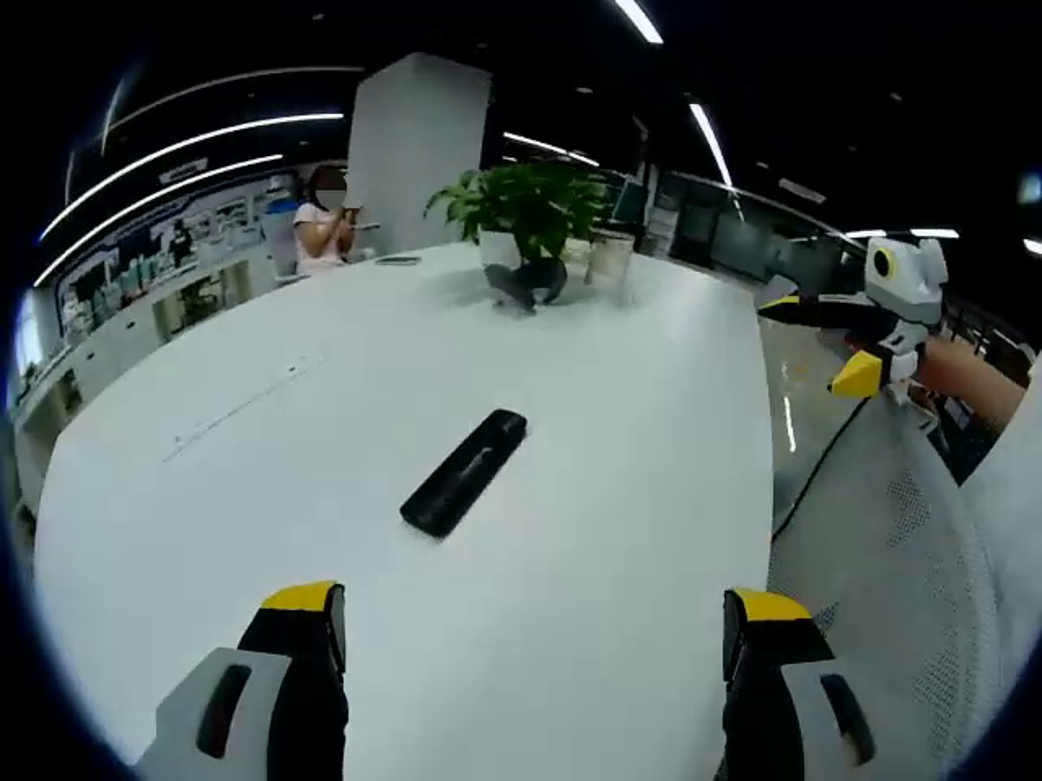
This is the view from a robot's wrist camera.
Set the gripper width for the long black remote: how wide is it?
The true width of the long black remote is 0.041 metres.
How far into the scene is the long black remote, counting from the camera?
The distance from the camera to the long black remote is 0.257 metres.
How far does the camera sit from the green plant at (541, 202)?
The green plant at (541, 202) is at a depth of 0.570 metres.
